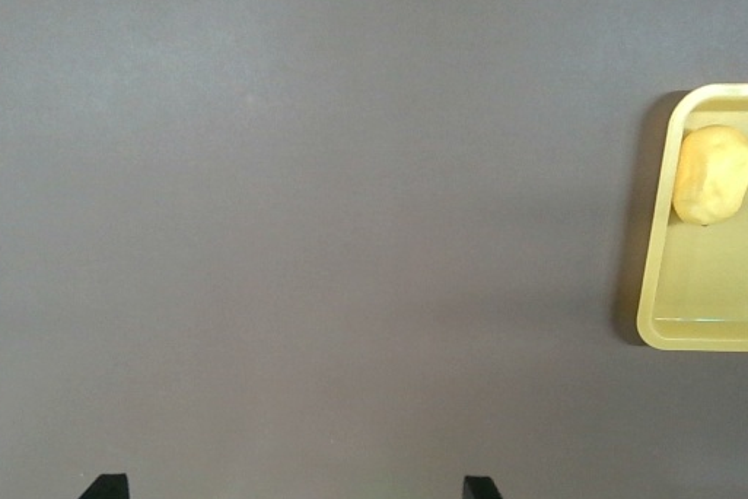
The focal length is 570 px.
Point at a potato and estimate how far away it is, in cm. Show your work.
Location: (710, 175)
Opposite edges: (703, 225), (723, 126)
Size in the image = √((723 − 703)² + (225 − 126)²) = 101 px
Real size ≈ 9.2 cm
Distance from the camera = focal length × real size ÷ size in the image = 570 × 9.2 ÷ 101 = 51.9 cm
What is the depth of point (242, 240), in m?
0.610
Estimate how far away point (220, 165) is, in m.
0.589
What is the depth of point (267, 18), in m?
0.545
